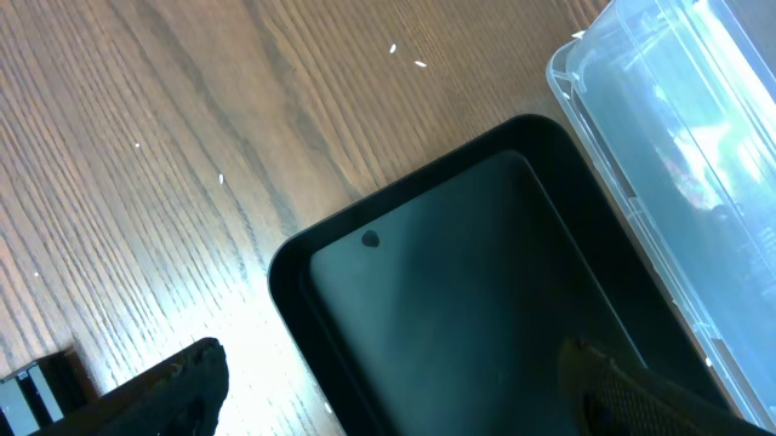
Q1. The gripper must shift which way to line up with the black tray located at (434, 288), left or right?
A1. Right

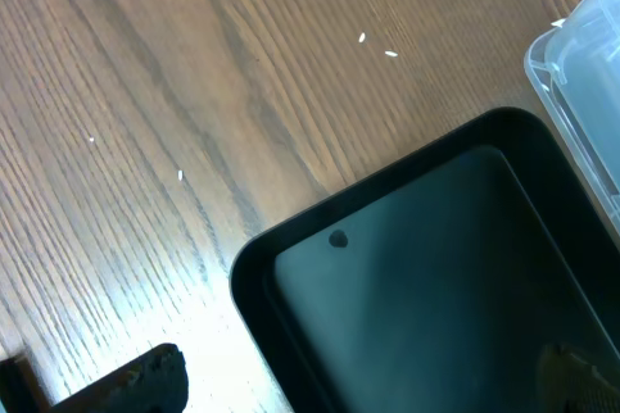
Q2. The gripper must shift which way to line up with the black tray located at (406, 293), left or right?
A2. Right

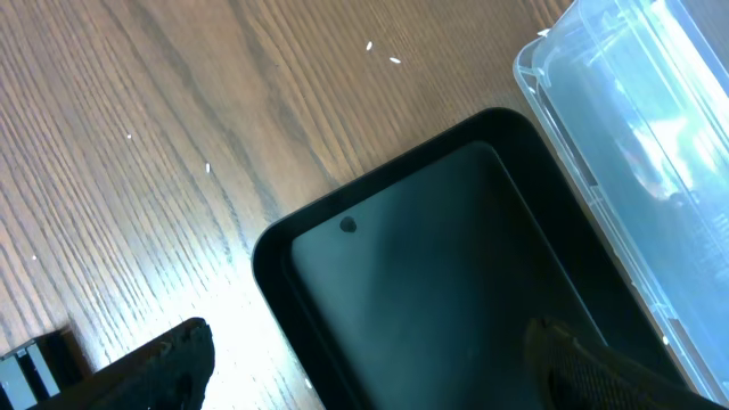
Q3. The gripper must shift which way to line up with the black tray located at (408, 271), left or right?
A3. Right

